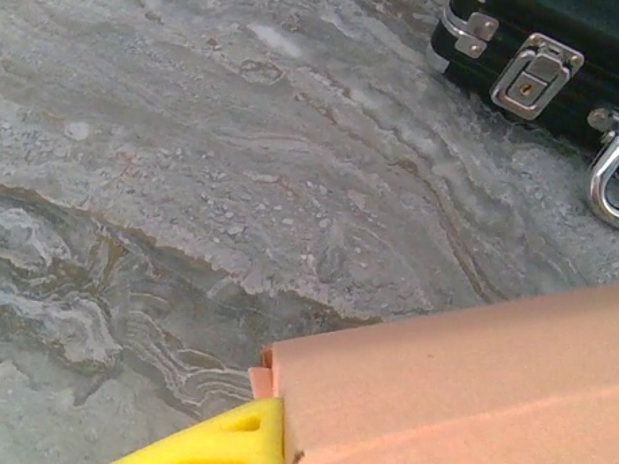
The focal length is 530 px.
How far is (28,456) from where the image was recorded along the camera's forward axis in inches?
6.28

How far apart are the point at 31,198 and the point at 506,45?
22.1 centimetres

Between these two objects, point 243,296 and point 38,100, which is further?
point 38,100

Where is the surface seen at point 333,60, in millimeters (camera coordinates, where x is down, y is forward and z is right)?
(-91, 280, 13)

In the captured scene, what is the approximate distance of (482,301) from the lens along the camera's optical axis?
22.5 cm

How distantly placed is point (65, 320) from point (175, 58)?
0.14 metres

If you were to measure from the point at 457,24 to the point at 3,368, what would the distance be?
0.790 feet

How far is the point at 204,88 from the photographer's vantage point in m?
0.25

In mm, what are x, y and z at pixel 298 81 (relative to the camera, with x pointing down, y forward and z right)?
(-76, 266, -6)

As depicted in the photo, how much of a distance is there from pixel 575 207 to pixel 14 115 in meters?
0.26

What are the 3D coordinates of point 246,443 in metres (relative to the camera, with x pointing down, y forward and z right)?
(0.029, 0.073, -0.009)

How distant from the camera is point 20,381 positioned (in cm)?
17.0

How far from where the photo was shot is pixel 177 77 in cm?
25.1

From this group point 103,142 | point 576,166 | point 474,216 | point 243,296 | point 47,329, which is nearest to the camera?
point 47,329

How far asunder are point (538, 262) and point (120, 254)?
0.18 metres

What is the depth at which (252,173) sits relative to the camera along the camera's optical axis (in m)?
0.23

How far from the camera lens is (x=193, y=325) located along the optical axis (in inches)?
7.57

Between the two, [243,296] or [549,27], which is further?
[549,27]

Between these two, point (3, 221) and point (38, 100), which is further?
point (38, 100)

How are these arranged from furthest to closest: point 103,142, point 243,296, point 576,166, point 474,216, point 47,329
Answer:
point 576,166, point 474,216, point 103,142, point 243,296, point 47,329

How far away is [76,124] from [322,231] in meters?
0.12

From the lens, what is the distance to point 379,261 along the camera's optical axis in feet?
0.73

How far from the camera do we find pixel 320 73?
273 millimetres
